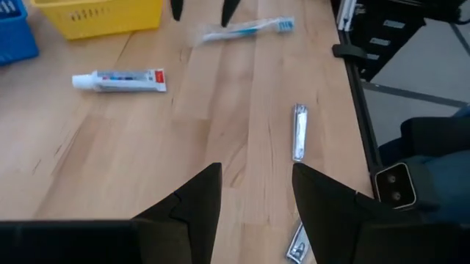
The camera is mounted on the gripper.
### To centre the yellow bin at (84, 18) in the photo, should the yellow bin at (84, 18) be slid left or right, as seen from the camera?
right

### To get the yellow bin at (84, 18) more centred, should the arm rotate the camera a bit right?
no

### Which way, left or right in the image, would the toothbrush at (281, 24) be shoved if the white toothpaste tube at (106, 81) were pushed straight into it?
right

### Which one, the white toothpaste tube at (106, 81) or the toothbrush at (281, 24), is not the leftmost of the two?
the toothbrush

